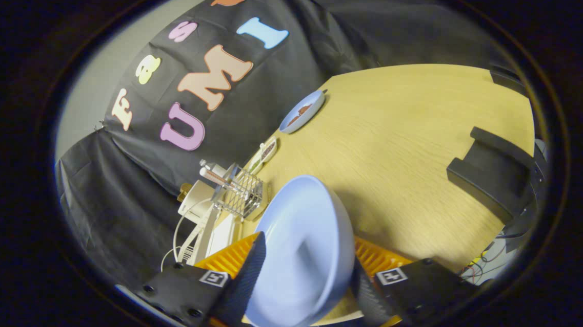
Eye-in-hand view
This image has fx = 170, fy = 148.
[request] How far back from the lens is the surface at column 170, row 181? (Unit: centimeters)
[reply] 98.7 cm
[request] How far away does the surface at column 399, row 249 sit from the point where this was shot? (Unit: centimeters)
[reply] 9.4 cm
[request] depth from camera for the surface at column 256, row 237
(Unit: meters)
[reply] 0.128 m
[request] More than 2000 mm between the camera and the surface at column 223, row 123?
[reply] no
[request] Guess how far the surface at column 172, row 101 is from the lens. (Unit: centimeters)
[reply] 78.0 cm
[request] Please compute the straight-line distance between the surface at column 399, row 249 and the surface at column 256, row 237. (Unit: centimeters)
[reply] 11.9 cm
